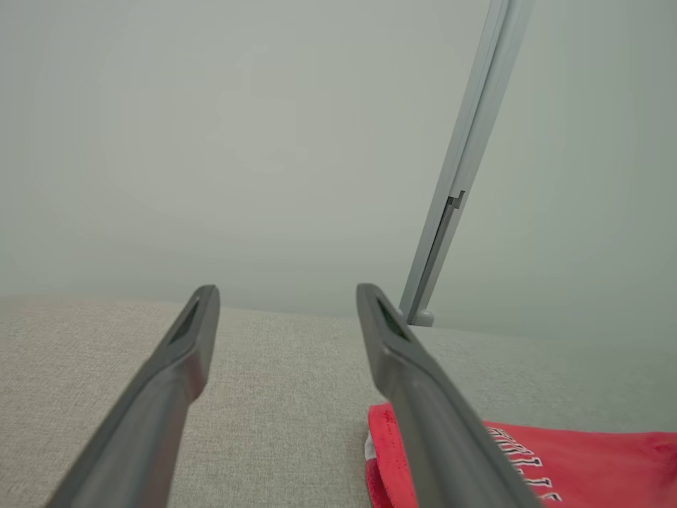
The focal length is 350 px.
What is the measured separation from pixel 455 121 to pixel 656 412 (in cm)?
49.4

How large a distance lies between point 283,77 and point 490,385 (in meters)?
0.528

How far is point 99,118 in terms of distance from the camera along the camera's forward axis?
1.765ft

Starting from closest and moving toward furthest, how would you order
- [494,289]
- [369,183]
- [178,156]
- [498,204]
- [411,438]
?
[411,438]
[178,156]
[369,183]
[498,204]
[494,289]

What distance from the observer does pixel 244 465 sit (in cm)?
21.6

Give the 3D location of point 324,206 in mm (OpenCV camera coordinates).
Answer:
(-26, -90, 657)

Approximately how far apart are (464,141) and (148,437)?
2.294 ft

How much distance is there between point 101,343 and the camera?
299 millimetres

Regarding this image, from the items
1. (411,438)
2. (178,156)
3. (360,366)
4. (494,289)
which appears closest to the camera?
(411,438)

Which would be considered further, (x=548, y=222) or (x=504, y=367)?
(x=548, y=222)

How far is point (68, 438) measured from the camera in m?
0.203

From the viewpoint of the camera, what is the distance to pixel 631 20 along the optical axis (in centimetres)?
61.9

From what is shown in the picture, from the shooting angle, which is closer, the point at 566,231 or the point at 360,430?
the point at 360,430

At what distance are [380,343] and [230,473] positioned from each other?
0.191 meters

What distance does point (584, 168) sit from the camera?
71.0 centimetres

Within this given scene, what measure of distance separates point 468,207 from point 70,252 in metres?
0.780

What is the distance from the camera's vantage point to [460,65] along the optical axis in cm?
60.6

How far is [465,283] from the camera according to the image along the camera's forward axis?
2.549 feet

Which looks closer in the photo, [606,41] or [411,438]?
[411,438]

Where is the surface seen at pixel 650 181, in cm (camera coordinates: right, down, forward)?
(61.5, -14.3, 73.8)

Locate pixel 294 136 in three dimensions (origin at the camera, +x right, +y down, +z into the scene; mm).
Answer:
(-77, -204, 604)

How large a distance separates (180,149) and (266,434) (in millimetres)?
511

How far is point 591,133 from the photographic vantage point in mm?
686
